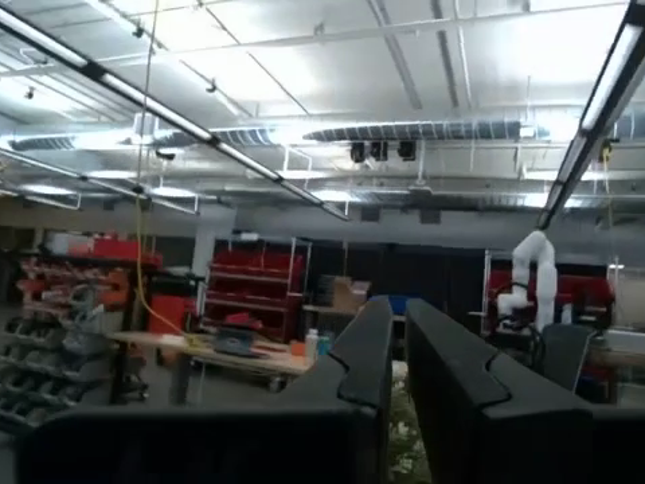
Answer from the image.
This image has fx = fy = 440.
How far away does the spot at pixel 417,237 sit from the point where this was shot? The camera is 4.908 m from the spot at pixel 417,237.
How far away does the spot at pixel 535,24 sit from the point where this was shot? The camera is 2.524 m from the spot at pixel 535,24.
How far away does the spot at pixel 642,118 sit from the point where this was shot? The camera is 2.927 m from the spot at pixel 642,118.
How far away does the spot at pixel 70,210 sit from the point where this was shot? The camera is 5.673 m from the spot at pixel 70,210.
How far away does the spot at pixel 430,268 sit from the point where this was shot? The camera is 4.741 m from the spot at pixel 430,268.
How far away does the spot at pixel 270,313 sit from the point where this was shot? The camera is 4.987 m from the spot at pixel 270,313.
